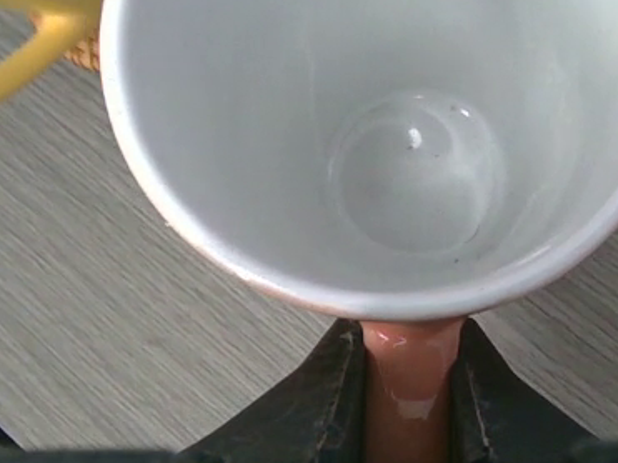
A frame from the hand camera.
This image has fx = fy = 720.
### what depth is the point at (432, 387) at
approximately 11.3 cm

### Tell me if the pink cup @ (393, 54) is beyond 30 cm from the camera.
no

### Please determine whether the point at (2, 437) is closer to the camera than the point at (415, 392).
no

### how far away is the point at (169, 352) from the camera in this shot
approximately 26.7 cm

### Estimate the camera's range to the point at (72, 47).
approximately 25.0 cm

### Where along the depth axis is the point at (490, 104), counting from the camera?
approximately 15.7 cm

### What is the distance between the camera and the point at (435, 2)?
approximately 13.9 cm

